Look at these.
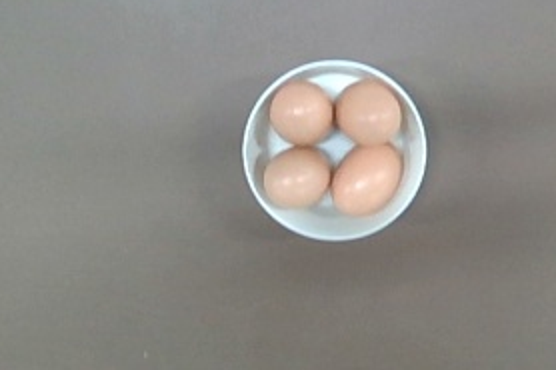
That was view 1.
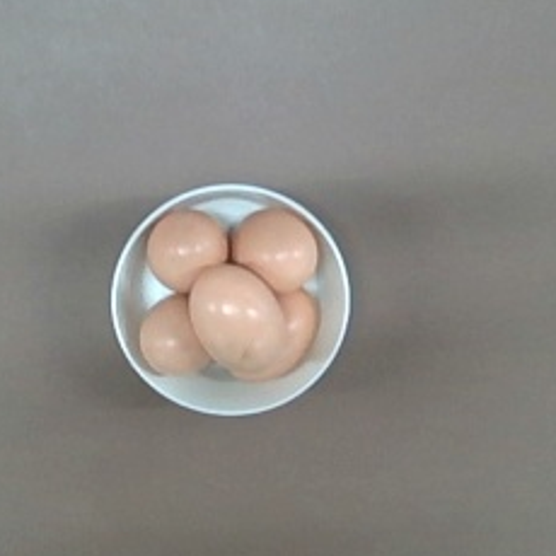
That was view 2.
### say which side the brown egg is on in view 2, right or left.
Left

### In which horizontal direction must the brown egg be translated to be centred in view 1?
Left

